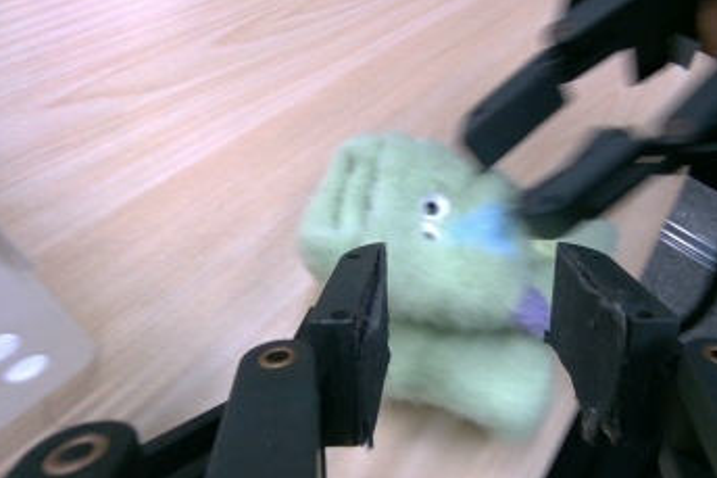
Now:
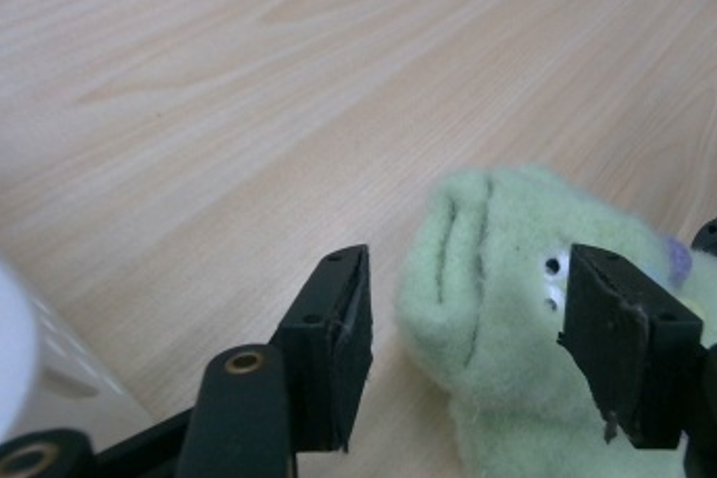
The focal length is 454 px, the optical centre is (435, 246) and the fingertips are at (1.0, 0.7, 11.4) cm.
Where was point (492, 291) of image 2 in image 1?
[377, 219]
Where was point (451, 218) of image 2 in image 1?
[349, 171]
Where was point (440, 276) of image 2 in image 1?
[337, 214]
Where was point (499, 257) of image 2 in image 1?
[383, 195]
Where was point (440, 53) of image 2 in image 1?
[371, 66]
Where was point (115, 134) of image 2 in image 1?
[80, 130]
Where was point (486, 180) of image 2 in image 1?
[379, 141]
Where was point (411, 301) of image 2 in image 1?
[308, 227]
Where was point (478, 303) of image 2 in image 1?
[361, 226]
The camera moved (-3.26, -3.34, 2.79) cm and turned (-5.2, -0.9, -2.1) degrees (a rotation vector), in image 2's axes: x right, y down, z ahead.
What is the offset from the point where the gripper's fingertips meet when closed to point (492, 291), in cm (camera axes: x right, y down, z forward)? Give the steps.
Same point in image 1: (377, 219)
Lens distortion: small
With the camera's turn undone = (377, 219) rotated by (5.2, 0.9, 2.1) degrees = (386, 175)
Parallax in y = 175 − 291 = -116 px
Pixels from centre = 175 − 246 = -71 px
Depth = (focal length × move down − pixels from centre × move ahead) / parallax = (454 × (-3.34) − (-71) × 2.79) / (-116) = (-1516.36 − (-198.09)) / (-116) = -1318.27 / (-116) = 11.4 cm
Right of the camera = (x − centre x) × depth / focal length = (492 − 435) × 11.4 / 454 = 1.4 cm
Down from the camera = (y − centre y) × depth / focal length = (291 − 246) × 11.4 / 454 = 1.1 cm
From the fingertips = (right, down, depth) − fingertips = (1.4, 1.1, 11.4) − (1.0, 0.7, 11.4) = (0.4, 0.4, 0.0) cm
Would the fingertips close on that exact spot? yes
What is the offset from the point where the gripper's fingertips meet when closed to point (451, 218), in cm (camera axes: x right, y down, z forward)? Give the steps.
Same point in image 1: (349, 171)
Lens distortion: small
With the camera's turn undone = (349, 171) rotated by (5.2, 0.9, 2.1) degrees = (358, 125)
Parallax in x = 358 − 451 = -93 px
Pixels from centre = 358 − 435 = -77 px
Depth = (focal length × move right − pixels from centre × move ahead) / parallax = (454 × (-3.26) − (-77) × 2.79) / (-93) = (-1480.04 − (-214.83)) / (-93) = -1265.21 / (-93) = 13.6 cm
Right of the camera = (x − centre x) × depth / focal length = (451 − 435) × 13.6 / 454 = 0.5 cm
Down from the camera = (y − centre y) × depth / focal length = (218 − 246) × 13.6 / 454 = -0.8 cm
From the fingertips = (right, down, depth) − fingertips = (0.5, -0.8, 13.6) − (1.0, 0.7, 11.4) = (-0.5, -1.5, 2.2) cm
Would the fingertips close on that exact spot? no
